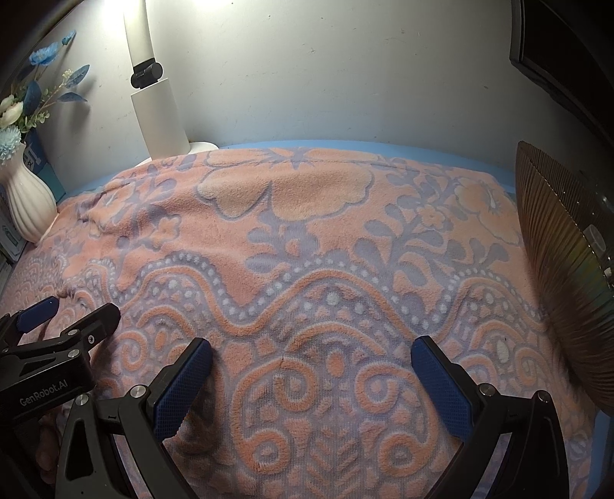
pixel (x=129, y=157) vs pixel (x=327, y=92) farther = Pixel (x=129, y=157)
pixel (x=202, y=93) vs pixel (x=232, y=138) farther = Pixel (x=232, y=138)
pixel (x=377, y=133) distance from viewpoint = 23.6 centimetres
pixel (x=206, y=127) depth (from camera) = 24.1 centimetres
